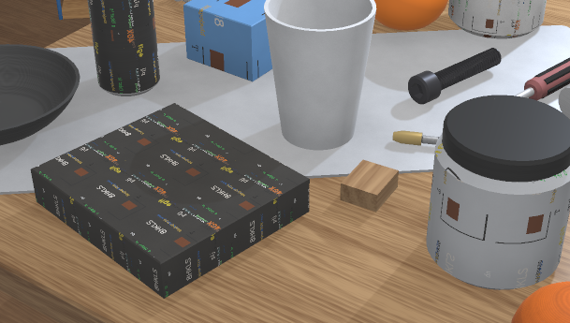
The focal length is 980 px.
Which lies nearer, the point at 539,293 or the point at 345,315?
the point at 539,293

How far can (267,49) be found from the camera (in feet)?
2.78

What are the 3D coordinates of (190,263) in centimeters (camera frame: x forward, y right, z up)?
(61.7, -6.0, -6.5)

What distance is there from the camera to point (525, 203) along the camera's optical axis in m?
0.58

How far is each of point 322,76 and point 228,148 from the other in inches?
3.38

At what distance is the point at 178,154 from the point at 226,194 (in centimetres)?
6.2

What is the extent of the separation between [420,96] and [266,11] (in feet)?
0.55

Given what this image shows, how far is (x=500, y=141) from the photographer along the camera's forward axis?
1.920 ft

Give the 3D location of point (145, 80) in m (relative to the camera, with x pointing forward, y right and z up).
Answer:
(0.822, -0.117, 0.068)

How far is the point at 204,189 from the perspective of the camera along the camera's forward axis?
2.170ft

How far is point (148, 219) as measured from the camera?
634mm

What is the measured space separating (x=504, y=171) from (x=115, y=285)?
25.5cm

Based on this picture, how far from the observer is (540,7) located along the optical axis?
35.63 inches

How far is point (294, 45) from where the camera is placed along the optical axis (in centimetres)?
70.0

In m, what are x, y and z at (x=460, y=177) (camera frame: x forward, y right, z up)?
(0.587, 0.105, -0.010)

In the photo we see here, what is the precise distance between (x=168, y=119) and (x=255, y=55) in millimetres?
129

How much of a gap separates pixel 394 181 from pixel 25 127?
0.909 ft

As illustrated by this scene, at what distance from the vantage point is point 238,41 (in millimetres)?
834

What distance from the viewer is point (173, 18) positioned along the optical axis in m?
0.96
